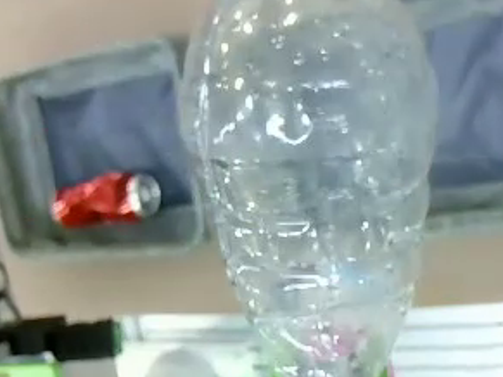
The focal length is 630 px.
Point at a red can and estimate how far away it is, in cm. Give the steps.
Location: (118, 196)
Edge pixels: (103, 174), (108, 223)
Span in the image = √((108 − 103)² + (223 − 174)²) = 49 px
Real span ≈ 5.8 cm
Distance = focal length × real span ÷ span in the image = 630 × 5.8 ÷ 49 = 74.6 cm
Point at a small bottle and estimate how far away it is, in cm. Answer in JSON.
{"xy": [310, 78], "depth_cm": 9.9}
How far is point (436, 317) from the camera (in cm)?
81.2
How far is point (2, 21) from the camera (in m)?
0.746
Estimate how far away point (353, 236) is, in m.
0.106
